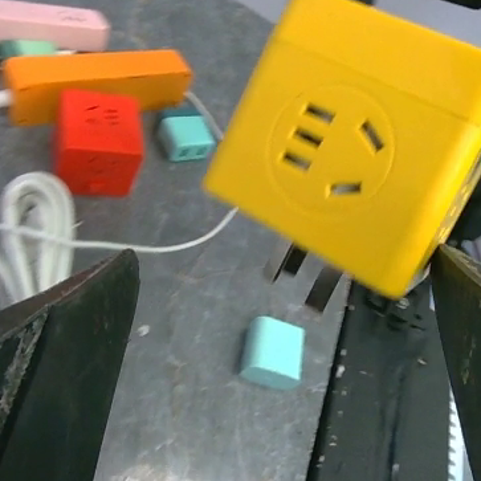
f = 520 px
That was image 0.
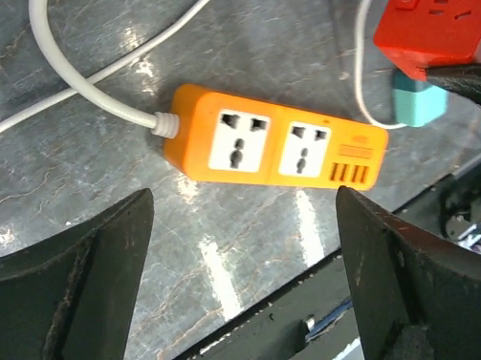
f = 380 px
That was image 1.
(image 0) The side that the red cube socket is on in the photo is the left.
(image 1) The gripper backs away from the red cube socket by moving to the left.
